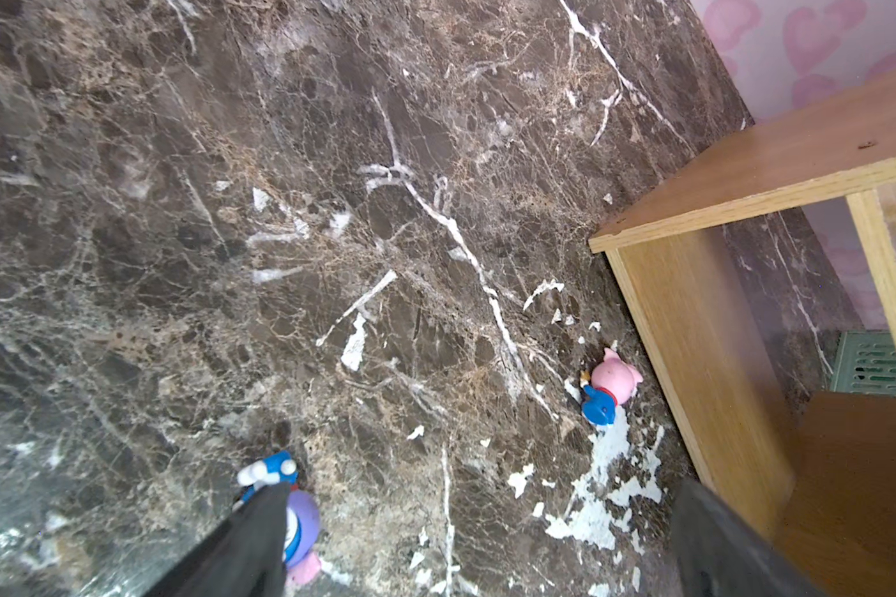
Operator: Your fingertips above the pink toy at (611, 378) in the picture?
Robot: No.
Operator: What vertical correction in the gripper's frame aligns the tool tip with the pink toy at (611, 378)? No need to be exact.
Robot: The gripper should go 0.12 meters down.
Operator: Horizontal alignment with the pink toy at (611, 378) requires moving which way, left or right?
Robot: Right, no doubt.
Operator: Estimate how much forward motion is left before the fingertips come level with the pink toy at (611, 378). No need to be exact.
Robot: 0.17 meters.
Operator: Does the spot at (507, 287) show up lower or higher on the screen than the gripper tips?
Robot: In the image, the spot at (507, 287) appears higher than the gripper tips.
